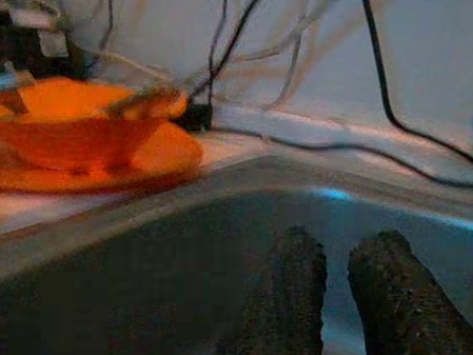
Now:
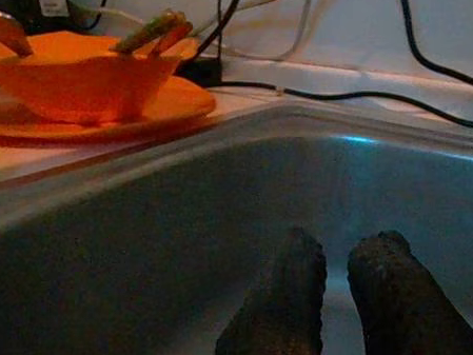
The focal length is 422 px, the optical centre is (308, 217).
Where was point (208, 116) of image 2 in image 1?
[195, 166]
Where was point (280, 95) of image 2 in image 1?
[266, 143]
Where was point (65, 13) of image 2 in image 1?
[65, 53]
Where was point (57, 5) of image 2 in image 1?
[57, 47]
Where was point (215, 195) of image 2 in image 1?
[197, 245]
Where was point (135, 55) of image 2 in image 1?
[127, 114]
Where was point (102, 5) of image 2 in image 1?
[101, 47]
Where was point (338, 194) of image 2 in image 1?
hidden
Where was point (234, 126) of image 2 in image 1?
[219, 178]
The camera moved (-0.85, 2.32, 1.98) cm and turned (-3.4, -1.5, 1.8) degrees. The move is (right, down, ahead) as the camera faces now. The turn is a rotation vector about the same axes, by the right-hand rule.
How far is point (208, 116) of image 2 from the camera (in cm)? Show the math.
Same point in image 1: (195, 166)
Lens distortion: small
Without the rotation = (195, 166) rotated by (3.4, 1.5, -1.8) degrees = (204, 144)
Disparity in y = 144 - 116 = 28 px
Pixels from centre = 144 - 217 = -73 px
Depth = (focal length * move down - pixels from centre * move ahead) / disparity = (422 * 2.32 - (-73) * 1.98) / 28 = (979.04 - (-144.54)) / 28 = 1123.58 / 28 = 40.1 cm
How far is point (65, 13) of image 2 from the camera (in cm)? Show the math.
Same point in image 1: (65, 53)
Lens distortion: small
Without the rotation = (65, 53) rotated by (3.4, 1.5, -1.8) degrees = (68, 34)
Disparity in y = 34 - 13 = 21 px
Pixels from centre = 34 - 217 = -183 px
Depth = (focal length * move down - pixels from centre * move ahead) / disparity = (422 * 2.32 - (-183) * 1.98) / 21 = (979.04 - (-362.34)) / 21 = 1341.38 / 21 = 63.9 cm
